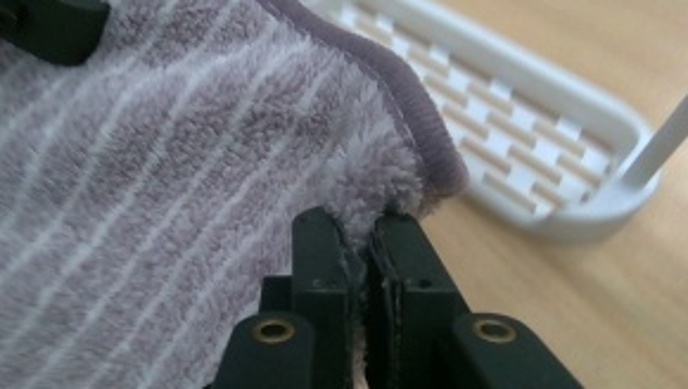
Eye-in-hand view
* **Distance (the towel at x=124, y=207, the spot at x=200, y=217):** 2.8 centimeters
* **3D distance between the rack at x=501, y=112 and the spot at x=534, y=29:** 6.2 centimeters
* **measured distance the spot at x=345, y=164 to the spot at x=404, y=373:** 4.5 centimeters
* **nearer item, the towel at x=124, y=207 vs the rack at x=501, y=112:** the towel
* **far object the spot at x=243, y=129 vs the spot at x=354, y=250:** the spot at x=243, y=129
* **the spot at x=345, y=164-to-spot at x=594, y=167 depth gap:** 9.6 centimeters
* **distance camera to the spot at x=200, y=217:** 13.4 centimeters
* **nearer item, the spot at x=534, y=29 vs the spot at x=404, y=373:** the spot at x=404, y=373
